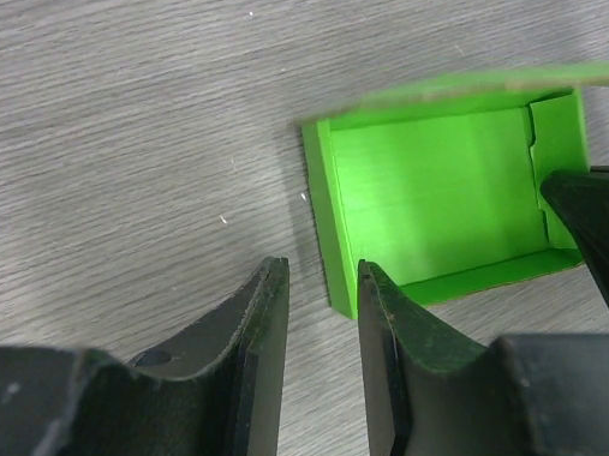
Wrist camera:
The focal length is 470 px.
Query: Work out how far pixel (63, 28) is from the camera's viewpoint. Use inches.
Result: 6.9 in
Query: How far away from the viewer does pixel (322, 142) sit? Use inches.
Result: 7.0 in
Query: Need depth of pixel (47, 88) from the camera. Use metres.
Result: 0.173 m
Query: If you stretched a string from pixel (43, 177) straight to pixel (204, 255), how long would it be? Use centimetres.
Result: 6.4 cm
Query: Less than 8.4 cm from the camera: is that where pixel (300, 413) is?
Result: no
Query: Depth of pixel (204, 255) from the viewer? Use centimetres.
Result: 19.0 cm
